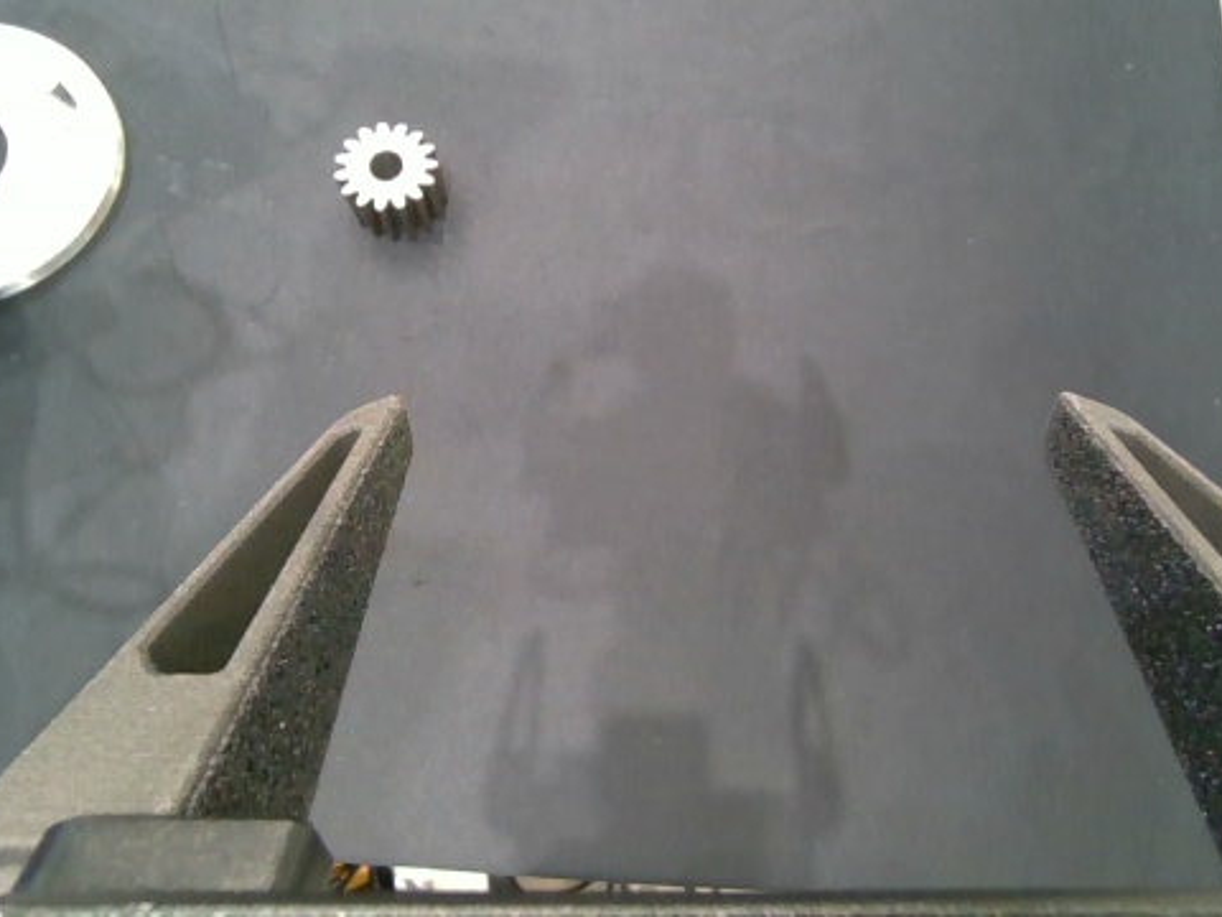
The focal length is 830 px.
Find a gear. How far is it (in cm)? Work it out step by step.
Pixel: (390, 174)
Edge pixels: (349, 201), (436, 158)
Size in pixels = √((436 − 349)² + (201 − 158)²) = 97 px
Physical size ≈ 4.0 cm
Depth = focal length × physical size / size in pixels = 830 × 4.0 / 97 = 34.2 cm
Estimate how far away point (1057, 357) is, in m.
0.369
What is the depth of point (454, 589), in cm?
33.0
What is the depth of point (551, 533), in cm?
33.8
